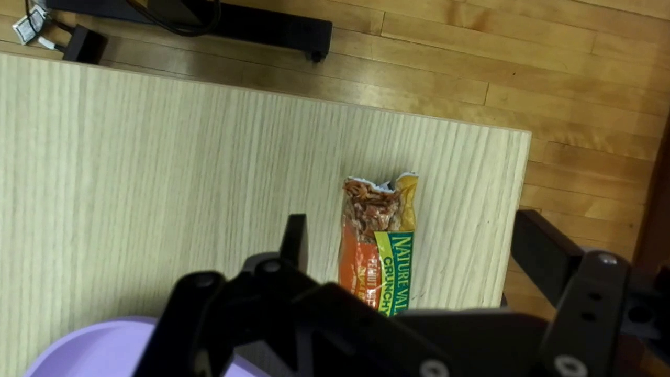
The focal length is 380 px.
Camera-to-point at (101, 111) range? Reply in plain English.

It's 231 mm away.

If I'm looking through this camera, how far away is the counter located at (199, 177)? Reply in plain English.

Close to 239 mm.

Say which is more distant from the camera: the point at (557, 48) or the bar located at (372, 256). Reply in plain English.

That's the point at (557, 48).

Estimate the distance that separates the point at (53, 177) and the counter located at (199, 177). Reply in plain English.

I get 87 mm.

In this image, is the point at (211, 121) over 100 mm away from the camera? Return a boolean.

true

